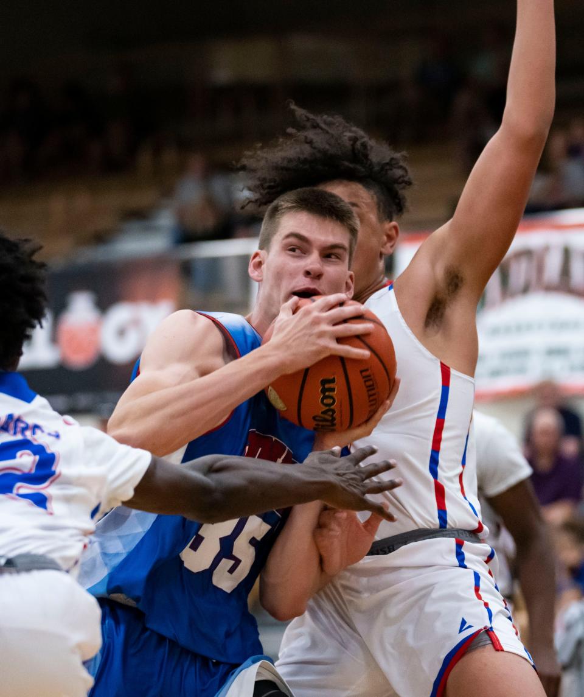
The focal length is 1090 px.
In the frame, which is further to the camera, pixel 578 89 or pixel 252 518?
pixel 578 89

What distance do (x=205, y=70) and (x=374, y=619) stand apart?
609 inches

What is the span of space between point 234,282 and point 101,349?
1.92 metres

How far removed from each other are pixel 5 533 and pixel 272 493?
77 cm

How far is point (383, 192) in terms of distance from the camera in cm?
419

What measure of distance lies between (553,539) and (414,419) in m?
4.64

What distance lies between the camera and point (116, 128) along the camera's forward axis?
704 inches

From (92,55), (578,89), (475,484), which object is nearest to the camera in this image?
(475,484)

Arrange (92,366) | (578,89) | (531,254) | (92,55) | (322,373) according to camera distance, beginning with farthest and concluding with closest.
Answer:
(92,55) → (578,89) → (92,366) → (531,254) → (322,373)

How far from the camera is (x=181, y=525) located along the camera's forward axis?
3445 millimetres

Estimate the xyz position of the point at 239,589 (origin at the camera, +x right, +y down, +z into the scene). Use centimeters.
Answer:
(-17, 80, 361)

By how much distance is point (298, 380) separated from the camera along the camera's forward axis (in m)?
3.28

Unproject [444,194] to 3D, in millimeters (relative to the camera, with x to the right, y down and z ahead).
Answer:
(1907, -1926, 13594)

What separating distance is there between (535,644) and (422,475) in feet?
5.72

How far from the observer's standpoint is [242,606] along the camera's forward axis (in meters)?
3.63

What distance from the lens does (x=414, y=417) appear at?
3.59 m

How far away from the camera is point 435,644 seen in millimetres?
3436

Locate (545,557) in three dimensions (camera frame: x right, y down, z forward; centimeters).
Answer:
(117, 96, 501)

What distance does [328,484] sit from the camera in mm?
3090

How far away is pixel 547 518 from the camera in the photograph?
850 centimetres

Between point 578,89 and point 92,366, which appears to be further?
point 578,89

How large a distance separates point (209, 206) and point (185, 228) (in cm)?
45

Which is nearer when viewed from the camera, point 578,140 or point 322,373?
point 322,373
